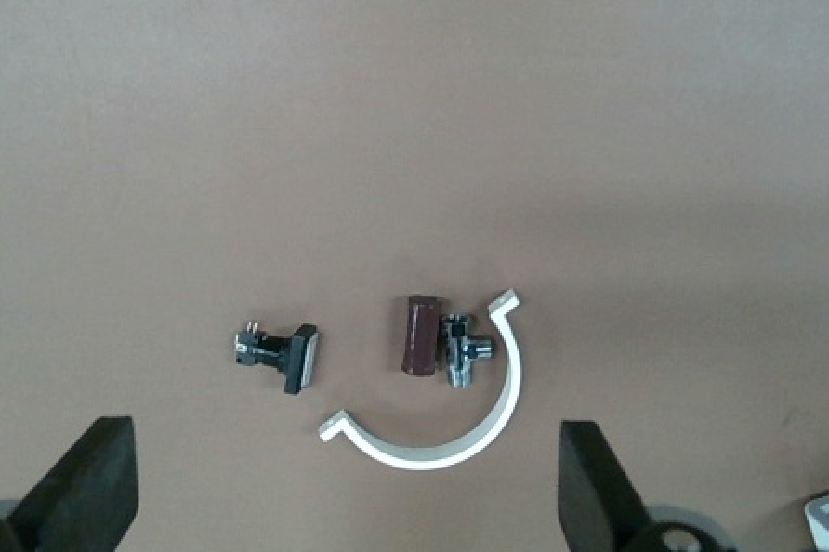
gripper advance to level with the brown cylinder (mm):
407
lateral move to align with the brown cylinder (mm):
right by 32
